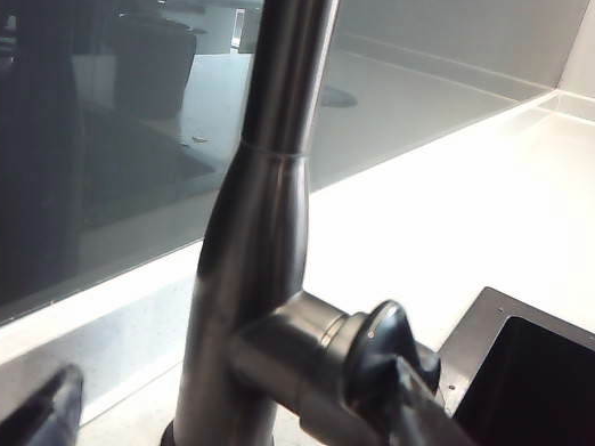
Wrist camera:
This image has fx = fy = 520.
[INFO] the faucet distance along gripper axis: 2.4 inches
